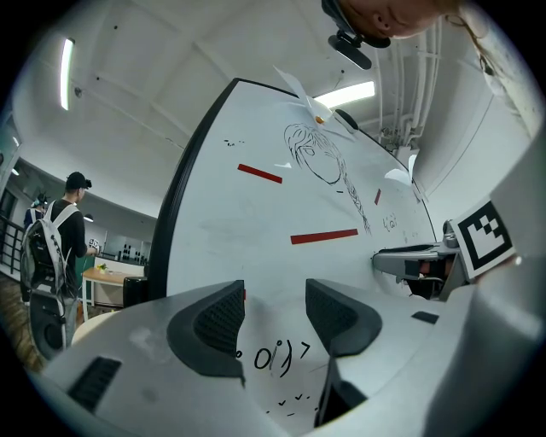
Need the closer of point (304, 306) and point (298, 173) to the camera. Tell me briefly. Weighing point (304, 306) against point (298, 173) for camera distance, the nearer is point (304, 306).
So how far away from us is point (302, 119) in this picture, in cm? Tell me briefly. From the viewpoint of this photo, point (302, 119) is 28.5 cm away.
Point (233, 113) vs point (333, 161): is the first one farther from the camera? no
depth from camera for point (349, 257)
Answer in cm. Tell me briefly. From where the picture was taken, point (349, 257) is about 17.1 cm away.
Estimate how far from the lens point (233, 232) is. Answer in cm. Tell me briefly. Seen from the camera, point (233, 232) lies at a depth of 13.1 cm.
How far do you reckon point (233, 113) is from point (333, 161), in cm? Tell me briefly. A string stretched from point (233, 113) to point (333, 161) would measure 22.7 cm.
